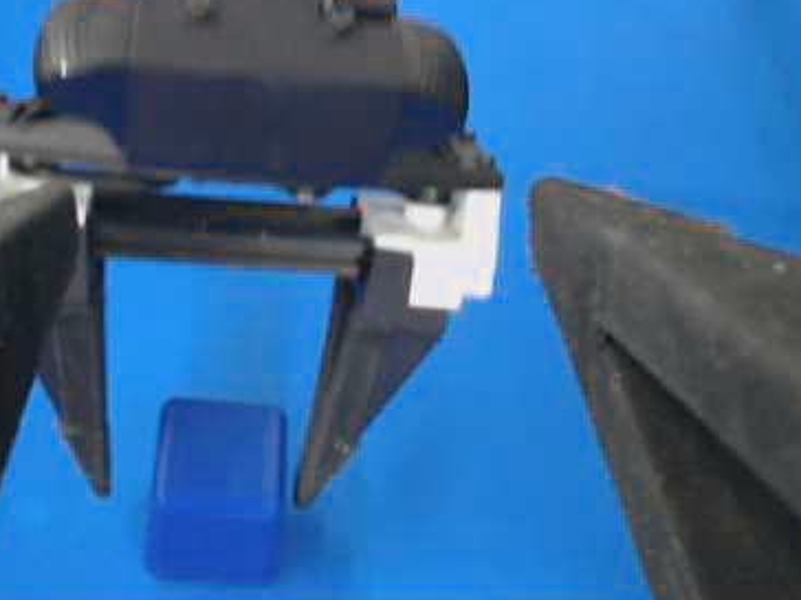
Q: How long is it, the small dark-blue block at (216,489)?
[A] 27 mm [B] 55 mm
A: B
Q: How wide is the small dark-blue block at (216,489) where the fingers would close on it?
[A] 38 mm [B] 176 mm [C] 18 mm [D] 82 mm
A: A
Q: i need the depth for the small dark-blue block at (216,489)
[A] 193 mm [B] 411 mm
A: B
